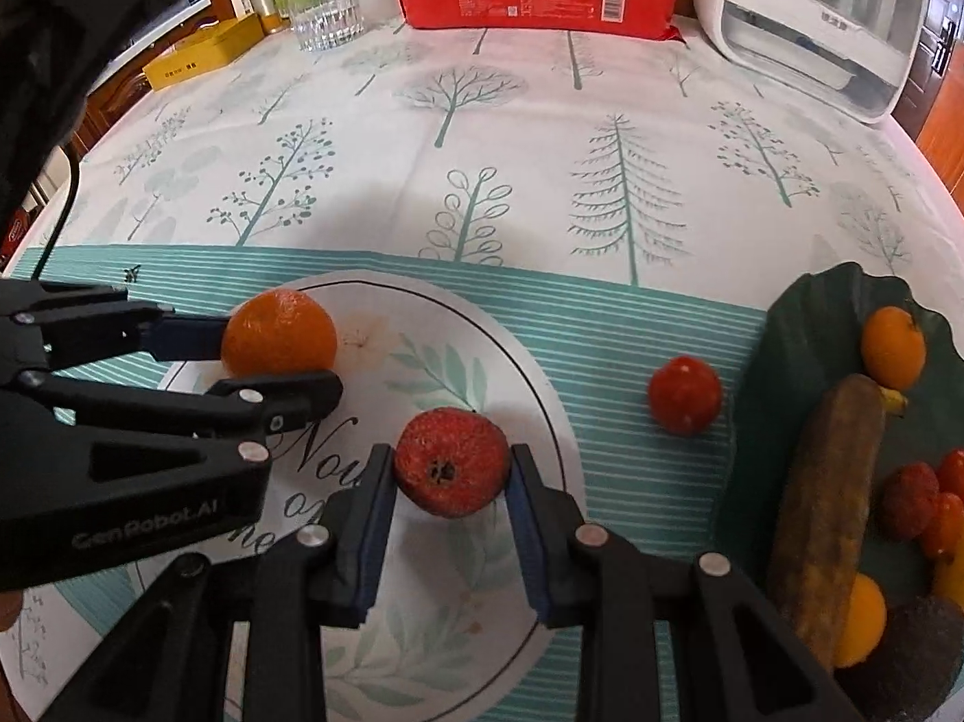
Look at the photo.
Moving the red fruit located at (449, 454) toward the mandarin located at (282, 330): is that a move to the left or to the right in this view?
left
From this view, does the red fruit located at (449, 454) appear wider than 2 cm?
yes
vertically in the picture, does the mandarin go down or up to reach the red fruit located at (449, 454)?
down
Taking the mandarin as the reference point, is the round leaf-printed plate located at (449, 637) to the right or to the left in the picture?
right
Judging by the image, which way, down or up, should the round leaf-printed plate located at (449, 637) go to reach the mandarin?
up
